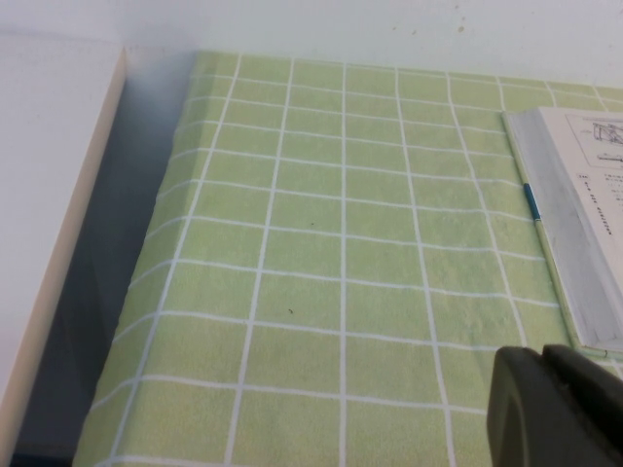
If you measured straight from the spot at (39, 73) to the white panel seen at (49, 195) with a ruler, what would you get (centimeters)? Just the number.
16.7
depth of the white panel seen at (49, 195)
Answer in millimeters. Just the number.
378
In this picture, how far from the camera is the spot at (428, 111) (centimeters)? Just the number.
51.7
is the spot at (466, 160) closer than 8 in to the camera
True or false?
False
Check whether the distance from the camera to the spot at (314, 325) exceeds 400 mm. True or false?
False
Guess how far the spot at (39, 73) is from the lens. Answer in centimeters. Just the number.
49.0
